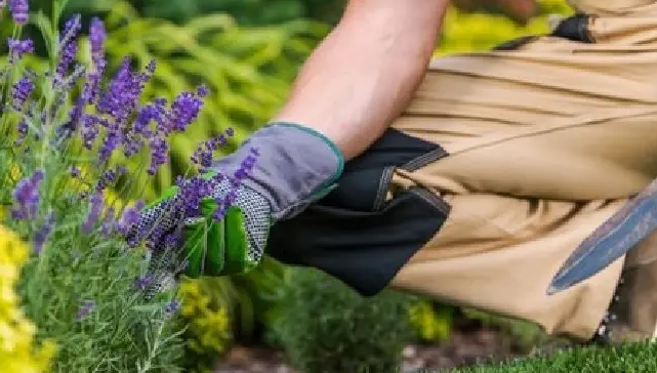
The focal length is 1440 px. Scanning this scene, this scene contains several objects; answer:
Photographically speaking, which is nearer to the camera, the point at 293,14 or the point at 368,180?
the point at 368,180

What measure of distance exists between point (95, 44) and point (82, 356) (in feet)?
1.52

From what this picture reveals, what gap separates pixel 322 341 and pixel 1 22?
167cm

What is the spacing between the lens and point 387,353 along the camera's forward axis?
3.37 metres

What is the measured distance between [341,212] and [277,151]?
0.89 ft

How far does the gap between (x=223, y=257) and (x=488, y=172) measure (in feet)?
2.17

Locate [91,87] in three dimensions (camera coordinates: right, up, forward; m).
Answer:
(-0.37, 0.15, 2.26)

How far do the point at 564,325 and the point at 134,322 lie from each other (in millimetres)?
1065

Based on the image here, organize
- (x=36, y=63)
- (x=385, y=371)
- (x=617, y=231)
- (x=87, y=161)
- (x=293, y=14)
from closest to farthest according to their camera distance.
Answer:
(x=87, y=161), (x=617, y=231), (x=385, y=371), (x=36, y=63), (x=293, y=14)

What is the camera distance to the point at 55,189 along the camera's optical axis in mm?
2206

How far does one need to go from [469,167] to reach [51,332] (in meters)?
1.13

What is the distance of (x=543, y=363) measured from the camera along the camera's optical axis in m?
2.82

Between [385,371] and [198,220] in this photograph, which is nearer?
[198,220]

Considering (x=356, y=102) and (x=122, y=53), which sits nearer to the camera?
(x=356, y=102)

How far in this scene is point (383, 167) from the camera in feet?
9.37

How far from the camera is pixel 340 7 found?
19.8 ft

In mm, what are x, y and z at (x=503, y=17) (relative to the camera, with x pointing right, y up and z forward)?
(661, 636, 5418)

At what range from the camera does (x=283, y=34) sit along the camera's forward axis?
4.55 m

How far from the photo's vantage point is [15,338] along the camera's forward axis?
1693mm

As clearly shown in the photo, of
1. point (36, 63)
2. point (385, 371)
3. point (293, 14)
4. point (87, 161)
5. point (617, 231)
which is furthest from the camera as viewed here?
point (293, 14)

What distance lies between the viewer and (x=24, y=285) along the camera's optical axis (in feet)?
6.60

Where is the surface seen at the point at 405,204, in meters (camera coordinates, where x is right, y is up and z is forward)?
(0.15, -0.04, 2.88)

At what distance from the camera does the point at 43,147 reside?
2029 mm
